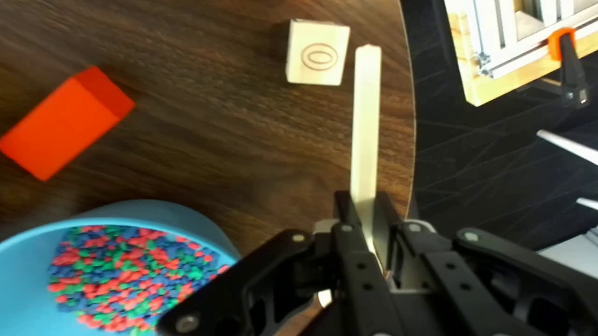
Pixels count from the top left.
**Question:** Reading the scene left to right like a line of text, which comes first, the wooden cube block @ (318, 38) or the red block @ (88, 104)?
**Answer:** the red block

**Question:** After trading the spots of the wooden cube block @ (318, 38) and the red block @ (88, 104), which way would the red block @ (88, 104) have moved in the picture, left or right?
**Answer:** right

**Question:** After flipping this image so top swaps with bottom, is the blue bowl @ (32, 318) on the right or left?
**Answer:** left

